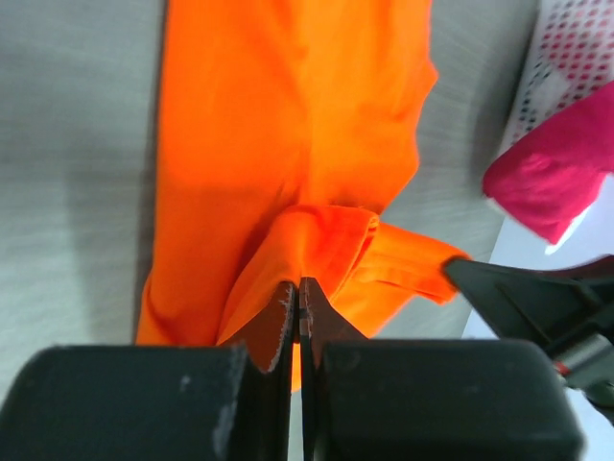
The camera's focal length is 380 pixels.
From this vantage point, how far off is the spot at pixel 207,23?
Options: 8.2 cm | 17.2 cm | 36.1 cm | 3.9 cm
17.2 cm
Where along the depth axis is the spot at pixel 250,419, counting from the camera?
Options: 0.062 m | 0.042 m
0.042 m
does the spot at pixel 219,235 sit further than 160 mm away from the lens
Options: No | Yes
Yes
